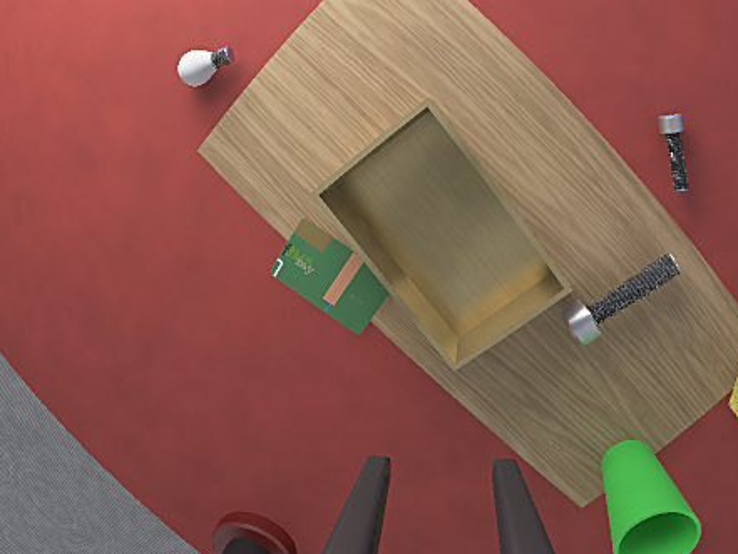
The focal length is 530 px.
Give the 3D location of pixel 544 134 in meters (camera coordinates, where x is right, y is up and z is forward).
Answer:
(0.121, 0.099, 0.345)

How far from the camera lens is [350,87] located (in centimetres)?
36.2

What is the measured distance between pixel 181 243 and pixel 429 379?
0.230 metres

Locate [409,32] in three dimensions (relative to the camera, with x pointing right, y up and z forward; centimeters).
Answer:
(2.5, 17.0, 34.3)

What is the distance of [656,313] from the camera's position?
36.4 centimetres

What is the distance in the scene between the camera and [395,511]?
0.461 meters

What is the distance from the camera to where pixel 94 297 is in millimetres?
458

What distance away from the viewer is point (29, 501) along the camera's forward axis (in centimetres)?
157.4

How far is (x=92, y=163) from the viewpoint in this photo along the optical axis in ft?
1.377

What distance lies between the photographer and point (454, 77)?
0.346 m

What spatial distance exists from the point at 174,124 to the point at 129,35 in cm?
9.1

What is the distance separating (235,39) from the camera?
367 mm

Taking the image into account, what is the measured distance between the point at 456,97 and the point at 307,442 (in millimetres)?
312
